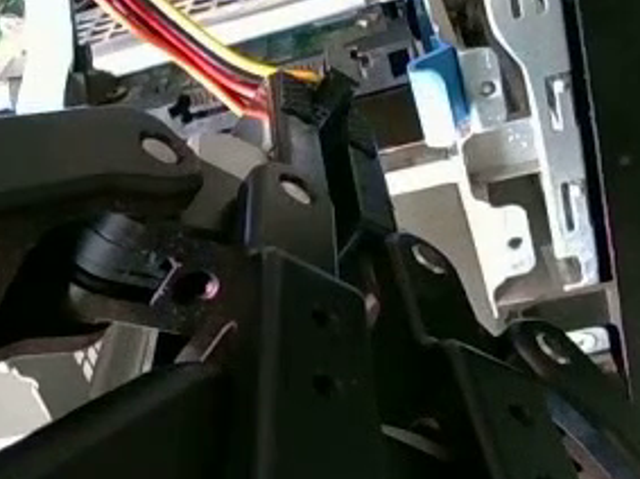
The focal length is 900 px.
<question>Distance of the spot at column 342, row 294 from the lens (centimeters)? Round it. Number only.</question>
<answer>10</answer>
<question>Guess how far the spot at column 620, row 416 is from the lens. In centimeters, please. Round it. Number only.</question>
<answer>12</answer>
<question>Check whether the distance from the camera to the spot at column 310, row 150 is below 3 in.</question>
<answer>no</answer>
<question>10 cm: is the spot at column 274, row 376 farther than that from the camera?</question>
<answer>no</answer>
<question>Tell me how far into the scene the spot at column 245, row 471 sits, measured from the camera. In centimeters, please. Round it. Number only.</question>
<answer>7</answer>
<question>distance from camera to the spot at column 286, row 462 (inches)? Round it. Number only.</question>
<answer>3</answer>
